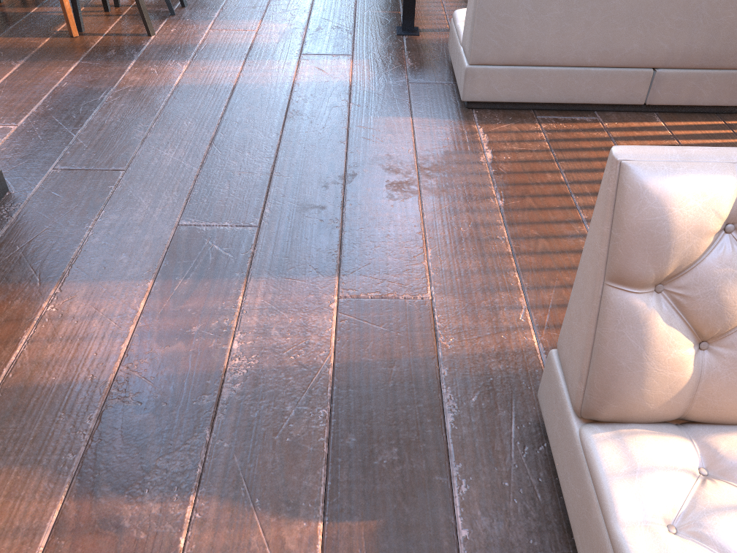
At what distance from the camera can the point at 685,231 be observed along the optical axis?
124 cm

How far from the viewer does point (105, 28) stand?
4162mm

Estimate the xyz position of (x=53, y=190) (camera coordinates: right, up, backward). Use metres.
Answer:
(-1.32, 0.36, -2.68)

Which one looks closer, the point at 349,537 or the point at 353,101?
the point at 349,537

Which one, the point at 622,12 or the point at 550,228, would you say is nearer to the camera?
the point at 550,228

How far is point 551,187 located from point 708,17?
47.6 inches

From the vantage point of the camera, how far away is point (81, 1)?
4.58 meters

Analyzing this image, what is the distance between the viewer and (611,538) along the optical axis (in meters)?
1.30

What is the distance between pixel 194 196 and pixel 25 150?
3.04ft

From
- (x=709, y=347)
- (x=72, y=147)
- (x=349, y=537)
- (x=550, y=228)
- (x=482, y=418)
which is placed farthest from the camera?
(x=72, y=147)

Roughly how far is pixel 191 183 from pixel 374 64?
1.56m

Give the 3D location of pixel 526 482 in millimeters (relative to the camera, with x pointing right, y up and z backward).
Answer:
(404, -525, -1691)

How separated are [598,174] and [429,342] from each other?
1330mm

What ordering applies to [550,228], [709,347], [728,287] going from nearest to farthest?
[728,287] < [709,347] < [550,228]

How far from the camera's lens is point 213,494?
165cm

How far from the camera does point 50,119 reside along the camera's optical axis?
3.17m

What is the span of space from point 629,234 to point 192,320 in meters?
1.39

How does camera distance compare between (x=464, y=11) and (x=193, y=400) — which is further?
(x=464, y=11)

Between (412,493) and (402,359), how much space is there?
1.46 feet

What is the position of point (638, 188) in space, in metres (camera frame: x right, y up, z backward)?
(0.52, 0.17, -1.24)

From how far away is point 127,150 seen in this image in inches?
116

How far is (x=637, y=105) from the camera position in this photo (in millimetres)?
3322

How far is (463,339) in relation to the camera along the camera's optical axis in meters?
2.07
